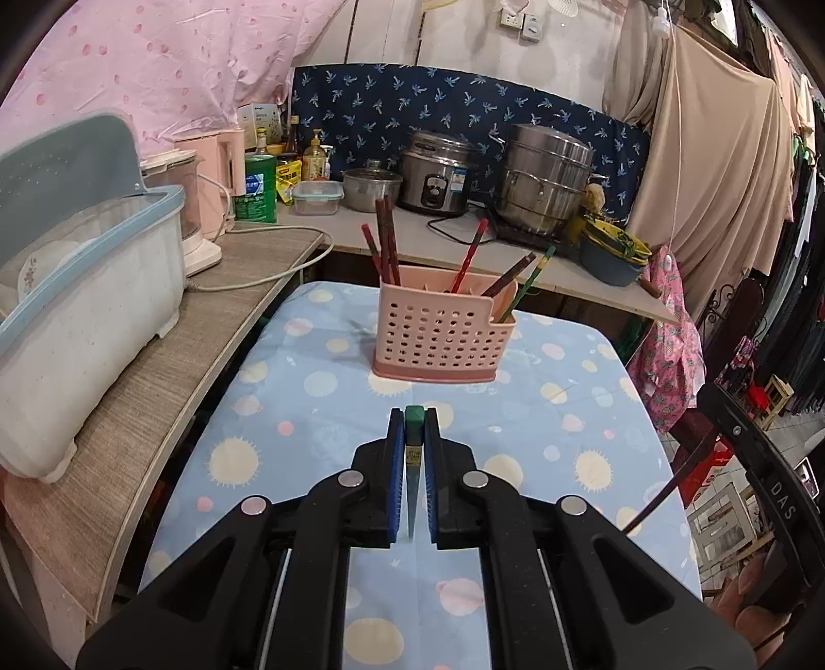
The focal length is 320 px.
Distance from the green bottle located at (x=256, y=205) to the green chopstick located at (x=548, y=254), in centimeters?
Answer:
Somewhere around 66.2 centimeters.
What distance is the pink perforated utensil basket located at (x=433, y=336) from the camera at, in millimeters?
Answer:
It's 402 millimeters away.
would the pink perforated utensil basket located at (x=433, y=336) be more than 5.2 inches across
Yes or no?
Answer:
Yes.
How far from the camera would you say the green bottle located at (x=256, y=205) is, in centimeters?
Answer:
Roughly 66.5 centimeters.
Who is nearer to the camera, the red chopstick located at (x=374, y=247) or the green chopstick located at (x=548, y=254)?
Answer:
Pretty sure it's the red chopstick.
